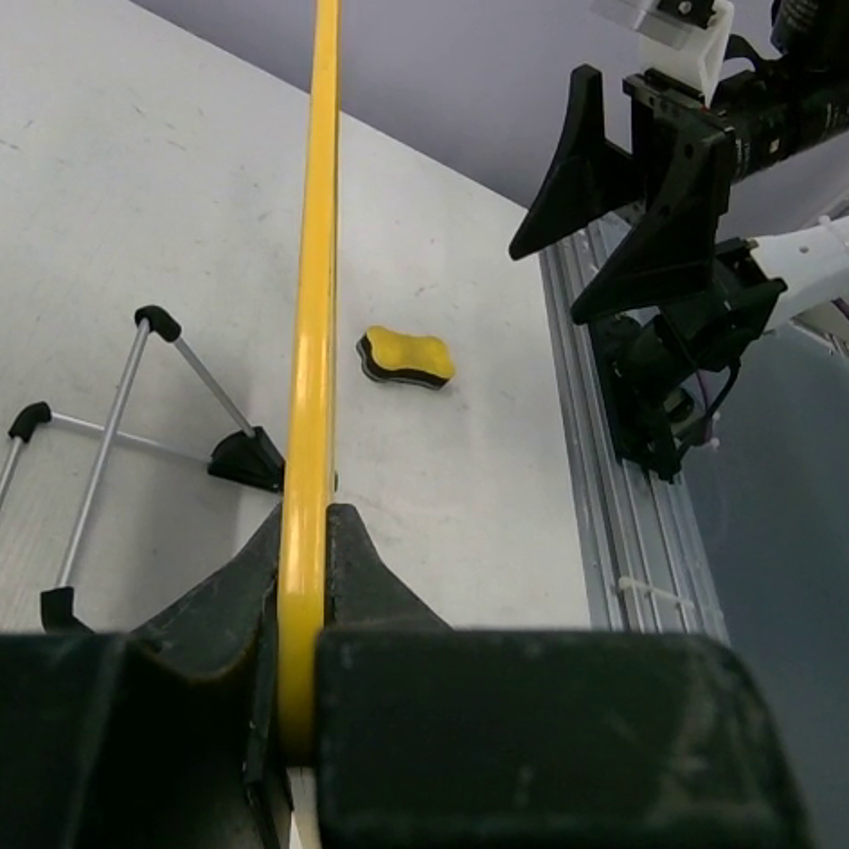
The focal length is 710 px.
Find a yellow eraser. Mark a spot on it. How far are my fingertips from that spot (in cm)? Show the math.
Where the fingertips would meet: pixel (317, 518), depth ≈ 14.9 cm
Yellow eraser: pixel (402, 358), depth ≈ 51.5 cm
Ahead = object depth − fingertip depth = 51.5 − 14.9 = 36.6 cm
Right of the fingertips ≈ 4.9 cm
Down from the fingertips ≈ -7.5 cm
Straight-line distance = √(ahead² + right² + down²) = √(36.6² + 4.9² + (-7.5)²) = 37.7 cm
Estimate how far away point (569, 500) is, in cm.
53.9
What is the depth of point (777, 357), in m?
0.889
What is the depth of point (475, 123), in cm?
77.6
